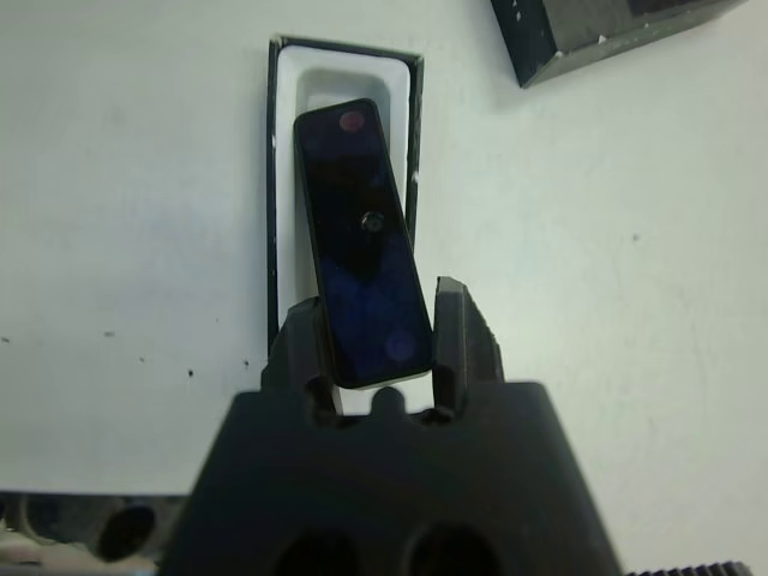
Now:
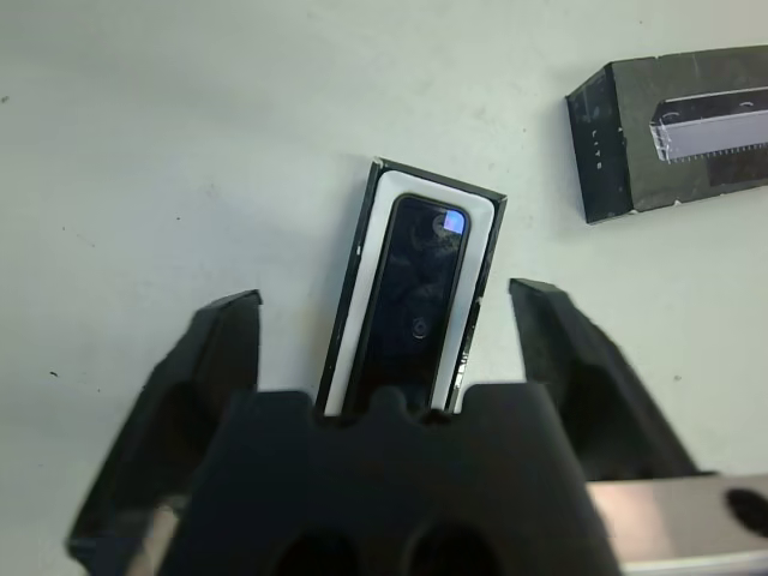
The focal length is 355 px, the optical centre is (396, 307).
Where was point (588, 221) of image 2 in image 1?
[521, 85]
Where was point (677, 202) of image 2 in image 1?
[601, 38]
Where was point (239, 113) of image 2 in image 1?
[128, 29]
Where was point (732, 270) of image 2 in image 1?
[679, 118]
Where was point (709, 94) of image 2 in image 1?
out of view
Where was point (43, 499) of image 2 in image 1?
[26, 464]
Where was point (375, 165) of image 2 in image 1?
[272, 44]
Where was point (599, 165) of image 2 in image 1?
[518, 15]
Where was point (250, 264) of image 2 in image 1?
[174, 188]
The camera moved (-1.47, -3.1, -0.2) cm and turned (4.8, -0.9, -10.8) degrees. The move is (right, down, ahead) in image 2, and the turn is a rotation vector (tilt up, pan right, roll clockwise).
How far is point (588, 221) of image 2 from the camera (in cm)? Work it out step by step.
In image 1: (521, 85)
Lens distortion: small
Corrected for the turn = (521, 85) rotated by (-4.8, 0.9, 10.8) degrees = (557, 149)
Disparity in y = 149 − 221 = -72 px
Pixels from centre = 149 − 307 = -158 px
Depth = (focal length × move down − pixels from centre × move ahead) / disparity = (355 × (-3.1) − (-158) × (-0.2)) / (-72) = (-1100.5 − 31.6) / (-72) = -1132.1 / (-72) = 15.7 cm
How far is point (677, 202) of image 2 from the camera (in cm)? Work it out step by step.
In image 1: (601, 38)
Lens distortion: small
Corrected for the turn = (601, 38) rotated by (-4.8, 0.9, 10.8) degrees = (640, 120)
Disparity in y = 120 − 202 = -82 px
Pixels from centre = 120 − 307 = -187 px
Depth = (focal length × move down − pixels from centre × move ahead) / disparity = (355 × (-3.1) − (-187) × (-0.2)) / (-82) = (-1100.5 − 37.4) / (-82) = -1137.9 / (-82) = 13.9 cm
